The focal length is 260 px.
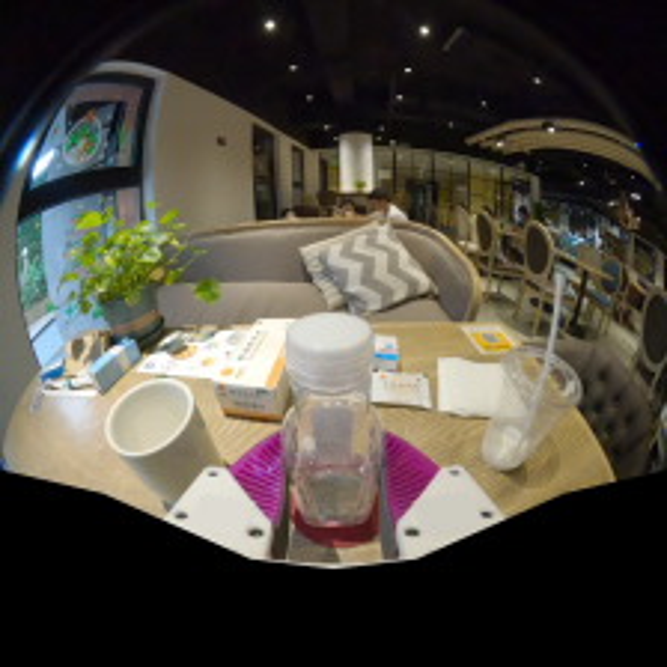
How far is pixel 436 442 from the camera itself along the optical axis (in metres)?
0.244

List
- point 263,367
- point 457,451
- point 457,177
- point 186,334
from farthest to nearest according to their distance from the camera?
point 457,177 → point 186,334 → point 263,367 → point 457,451

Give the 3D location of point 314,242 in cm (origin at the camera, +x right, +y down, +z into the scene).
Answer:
(-10.2, -46.5, 129.1)

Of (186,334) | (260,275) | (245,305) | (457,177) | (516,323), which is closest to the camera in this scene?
(186,334)

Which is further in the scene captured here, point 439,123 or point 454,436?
point 439,123

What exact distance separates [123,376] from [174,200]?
1.889m

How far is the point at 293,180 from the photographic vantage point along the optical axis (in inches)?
177.77

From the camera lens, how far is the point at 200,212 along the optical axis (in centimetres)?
197.9

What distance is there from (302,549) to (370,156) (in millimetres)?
5366

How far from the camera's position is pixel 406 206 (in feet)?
17.150

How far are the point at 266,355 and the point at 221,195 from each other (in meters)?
2.708

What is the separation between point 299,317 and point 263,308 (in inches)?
7.11

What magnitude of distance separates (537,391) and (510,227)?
4196 millimetres

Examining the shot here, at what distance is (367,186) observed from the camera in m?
4.380

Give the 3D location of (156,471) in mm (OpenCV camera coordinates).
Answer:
(-123, 96, 127)

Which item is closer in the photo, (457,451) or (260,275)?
(457,451)

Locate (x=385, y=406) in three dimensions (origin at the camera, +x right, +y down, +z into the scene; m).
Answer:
(0.061, 0.088, 0.297)

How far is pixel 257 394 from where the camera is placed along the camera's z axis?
0.849 ft

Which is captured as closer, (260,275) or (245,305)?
(245,305)

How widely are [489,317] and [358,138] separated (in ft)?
13.582

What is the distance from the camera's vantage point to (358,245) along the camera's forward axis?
1127 millimetres

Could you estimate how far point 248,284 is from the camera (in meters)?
1.315

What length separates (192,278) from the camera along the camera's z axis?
1.377 meters
